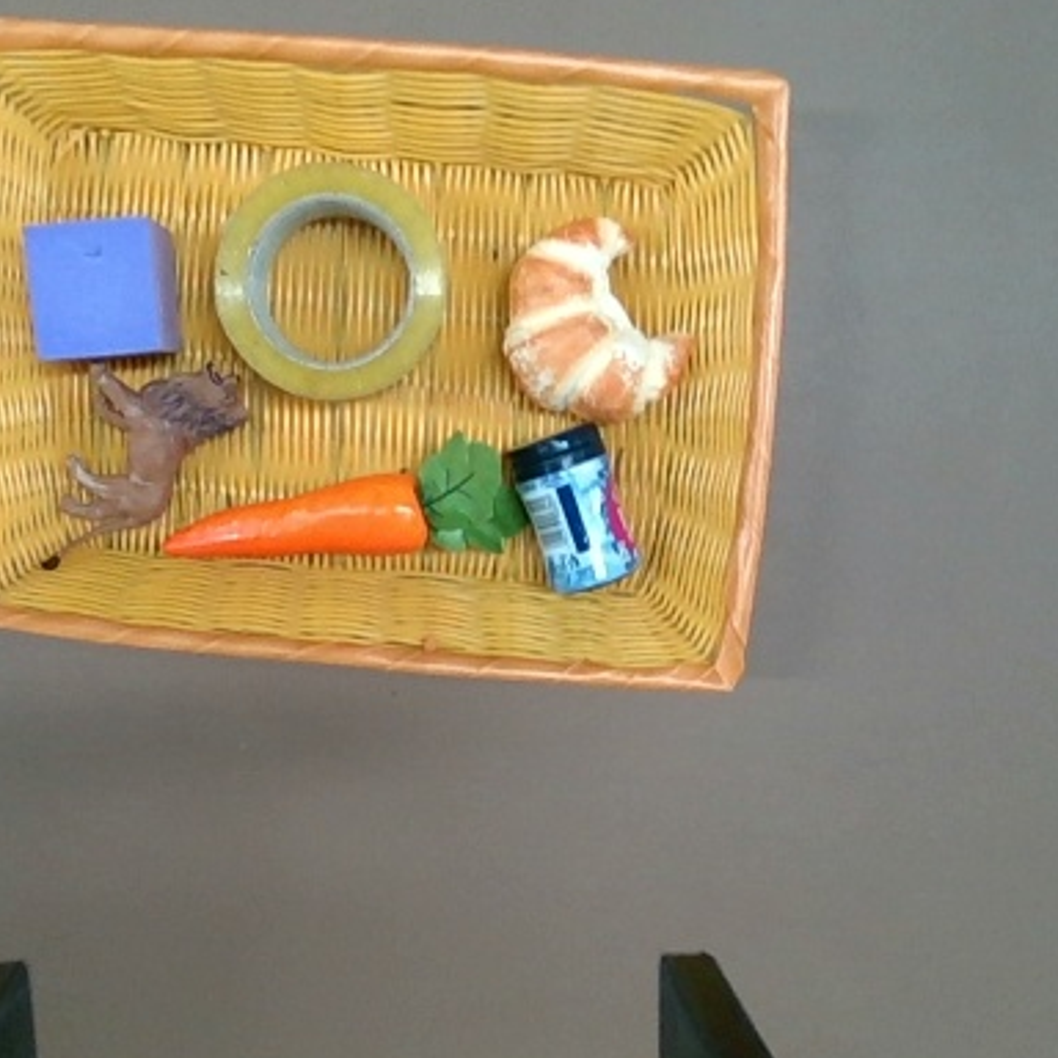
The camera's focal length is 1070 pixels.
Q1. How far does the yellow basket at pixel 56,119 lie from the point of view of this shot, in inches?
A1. 20.7 inches

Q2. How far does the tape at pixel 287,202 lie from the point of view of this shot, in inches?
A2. 20.0 inches

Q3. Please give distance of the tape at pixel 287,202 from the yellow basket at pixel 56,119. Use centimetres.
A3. 12.9 centimetres

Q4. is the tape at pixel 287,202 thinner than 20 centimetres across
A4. yes

